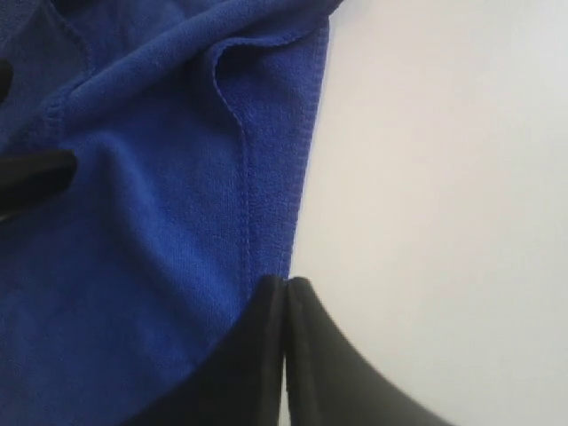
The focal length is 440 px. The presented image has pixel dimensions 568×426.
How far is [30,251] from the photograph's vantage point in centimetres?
22.2

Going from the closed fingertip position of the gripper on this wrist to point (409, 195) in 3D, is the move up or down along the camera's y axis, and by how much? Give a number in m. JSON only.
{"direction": "up", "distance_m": 0.031}

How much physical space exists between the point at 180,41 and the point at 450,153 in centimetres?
14.2

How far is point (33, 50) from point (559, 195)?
27.7 centimetres

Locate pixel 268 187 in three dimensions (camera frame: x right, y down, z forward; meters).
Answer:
(-0.007, -0.003, 0.213)

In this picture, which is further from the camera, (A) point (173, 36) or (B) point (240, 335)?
(A) point (173, 36)

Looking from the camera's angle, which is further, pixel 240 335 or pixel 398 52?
pixel 398 52

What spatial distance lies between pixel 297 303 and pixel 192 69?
0.161 meters

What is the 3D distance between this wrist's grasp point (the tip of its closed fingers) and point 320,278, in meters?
0.095

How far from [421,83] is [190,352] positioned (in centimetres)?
17.0

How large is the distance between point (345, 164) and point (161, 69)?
103 mm

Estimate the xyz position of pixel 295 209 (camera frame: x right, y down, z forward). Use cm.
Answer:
(0.6, 0.7, 21.3)

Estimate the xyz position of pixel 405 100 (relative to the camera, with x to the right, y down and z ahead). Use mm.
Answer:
(61, -47, 219)

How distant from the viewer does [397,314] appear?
207 millimetres

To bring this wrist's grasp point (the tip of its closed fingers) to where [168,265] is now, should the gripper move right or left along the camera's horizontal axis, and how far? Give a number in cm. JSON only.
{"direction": "left", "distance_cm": 5.4}

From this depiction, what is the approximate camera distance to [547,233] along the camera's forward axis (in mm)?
204

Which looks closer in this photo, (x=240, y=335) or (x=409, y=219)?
(x=240, y=335)

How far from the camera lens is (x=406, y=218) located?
8.35 inches

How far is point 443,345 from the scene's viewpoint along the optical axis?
204 mm

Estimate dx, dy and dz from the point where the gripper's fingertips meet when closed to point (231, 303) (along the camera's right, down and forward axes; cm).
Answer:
(-2.4, 1.9, 8.4)

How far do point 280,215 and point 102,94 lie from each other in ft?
0.347

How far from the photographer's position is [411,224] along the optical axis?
0.694ft

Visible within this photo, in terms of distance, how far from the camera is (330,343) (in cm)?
8.3

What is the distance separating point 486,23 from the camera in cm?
21.9

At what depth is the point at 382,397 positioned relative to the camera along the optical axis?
2.60 inches
